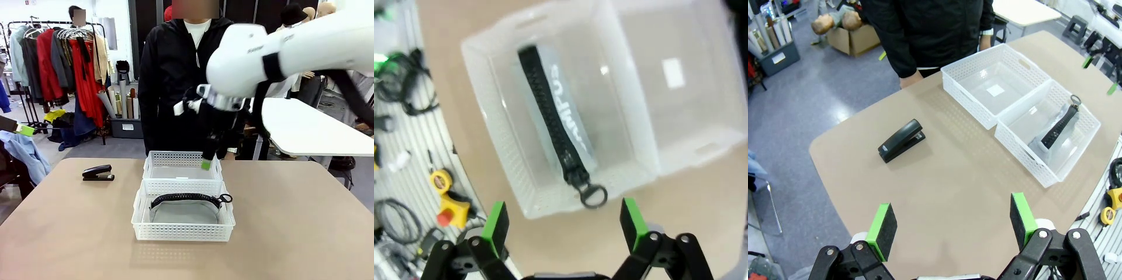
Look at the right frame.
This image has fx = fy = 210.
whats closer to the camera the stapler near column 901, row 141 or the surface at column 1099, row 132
The stapler near column 901, row 141
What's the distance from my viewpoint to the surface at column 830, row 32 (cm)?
Approx. 200.1cm
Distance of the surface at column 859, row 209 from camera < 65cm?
Yes
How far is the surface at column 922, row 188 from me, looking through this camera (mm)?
Approx. 467mm
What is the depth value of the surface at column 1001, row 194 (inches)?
Approx. 18.3in
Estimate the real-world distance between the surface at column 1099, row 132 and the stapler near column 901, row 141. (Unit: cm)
Approx. 65.3cm
